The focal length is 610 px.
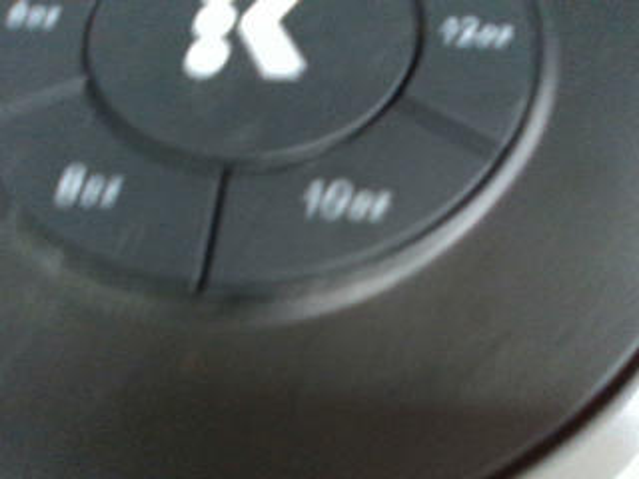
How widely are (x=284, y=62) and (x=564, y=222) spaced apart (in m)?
0.035

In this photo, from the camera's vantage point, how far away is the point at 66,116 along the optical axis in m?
0.068

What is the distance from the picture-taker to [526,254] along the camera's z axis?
0.062m

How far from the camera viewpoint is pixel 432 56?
7.1 centimetres

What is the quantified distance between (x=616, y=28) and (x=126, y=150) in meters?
0.059

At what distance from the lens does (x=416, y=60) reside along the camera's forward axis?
0.070m

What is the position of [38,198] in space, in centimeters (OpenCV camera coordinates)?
(-3.0, -0.4, 6.4)

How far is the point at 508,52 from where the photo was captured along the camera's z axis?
2.79 inches

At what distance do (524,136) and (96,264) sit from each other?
4.7 centimetres

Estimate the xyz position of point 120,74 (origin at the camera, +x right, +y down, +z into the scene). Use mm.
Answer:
(-24, -19, 70)

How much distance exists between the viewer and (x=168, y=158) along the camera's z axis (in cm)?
6.6

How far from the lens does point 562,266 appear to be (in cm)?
6.2

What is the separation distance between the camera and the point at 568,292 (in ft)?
0.199

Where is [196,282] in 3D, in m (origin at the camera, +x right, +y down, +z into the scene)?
(-0.013, 0.004, 0.060)

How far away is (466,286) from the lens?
0.061 metres
